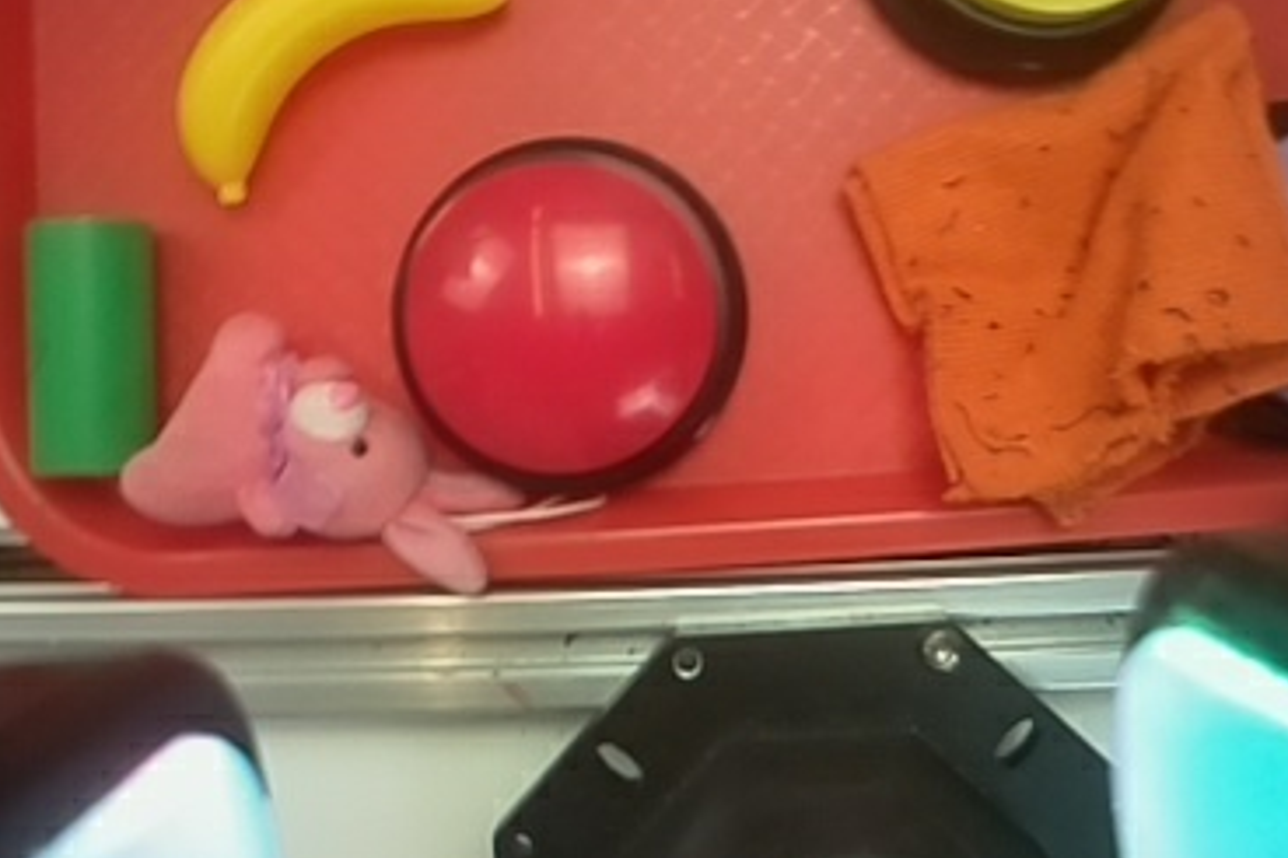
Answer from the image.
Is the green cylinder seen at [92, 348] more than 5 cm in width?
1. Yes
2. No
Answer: 2. No
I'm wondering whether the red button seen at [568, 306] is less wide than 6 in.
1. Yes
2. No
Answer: 1. Yes
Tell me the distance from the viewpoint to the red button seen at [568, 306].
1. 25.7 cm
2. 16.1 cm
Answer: 1. 25.7 cm
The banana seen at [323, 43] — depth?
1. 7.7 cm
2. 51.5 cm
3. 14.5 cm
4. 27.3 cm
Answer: 4. 27.3 cm
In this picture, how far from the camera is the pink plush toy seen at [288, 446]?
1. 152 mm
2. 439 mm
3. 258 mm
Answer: 3. 258 mm
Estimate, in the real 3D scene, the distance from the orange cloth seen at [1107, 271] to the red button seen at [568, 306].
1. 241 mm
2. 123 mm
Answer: 2. 123 mm
